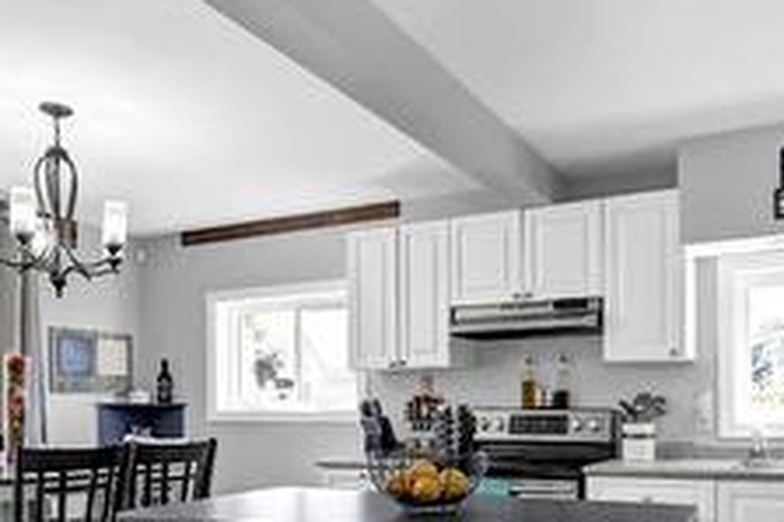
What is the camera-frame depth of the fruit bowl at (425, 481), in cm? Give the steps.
Edges: (369, 472), (478, 486)
Actual span across the line of sight ≈ 23.7 cm
Span in pixels = √((478 − 369)² + (486 − 472)²) = 110 px
Focal length ≈ 790 px
Distance = focal length × actual span / span in pixels = 790 × 23.7 / 110 = 170.2 cm
